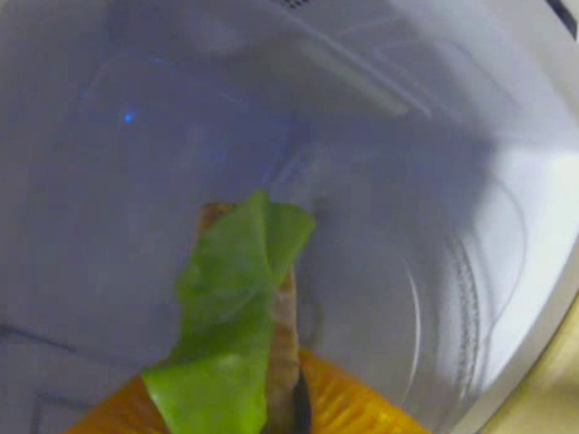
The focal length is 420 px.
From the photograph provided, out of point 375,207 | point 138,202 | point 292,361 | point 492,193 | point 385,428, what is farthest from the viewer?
point 138,202

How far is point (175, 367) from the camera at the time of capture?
0.09 metres

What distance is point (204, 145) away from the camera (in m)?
0.31

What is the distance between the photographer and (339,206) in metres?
0.25

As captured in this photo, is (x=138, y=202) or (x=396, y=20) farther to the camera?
(x=138, y=202)

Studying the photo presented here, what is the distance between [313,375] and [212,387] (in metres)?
0.04

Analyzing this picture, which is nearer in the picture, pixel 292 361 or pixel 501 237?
pixel 292 361

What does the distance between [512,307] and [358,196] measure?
0.12m

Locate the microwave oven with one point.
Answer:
(230,85)

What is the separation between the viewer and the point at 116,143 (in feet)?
0.91

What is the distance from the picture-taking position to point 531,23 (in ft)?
0.31

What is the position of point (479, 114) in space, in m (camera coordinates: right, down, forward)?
(0.077, -0.044, 0.145)

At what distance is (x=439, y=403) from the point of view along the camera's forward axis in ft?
0.49

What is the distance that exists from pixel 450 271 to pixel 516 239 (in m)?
0.04

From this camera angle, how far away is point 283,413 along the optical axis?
0.10 metres

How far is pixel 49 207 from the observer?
0.840 ft

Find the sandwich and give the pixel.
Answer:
(242, 324)

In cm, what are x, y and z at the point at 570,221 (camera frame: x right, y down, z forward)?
(11.3, 0.5, 13.4)

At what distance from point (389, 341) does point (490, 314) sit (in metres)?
0.05

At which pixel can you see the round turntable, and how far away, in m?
[458,287], 0.167 m
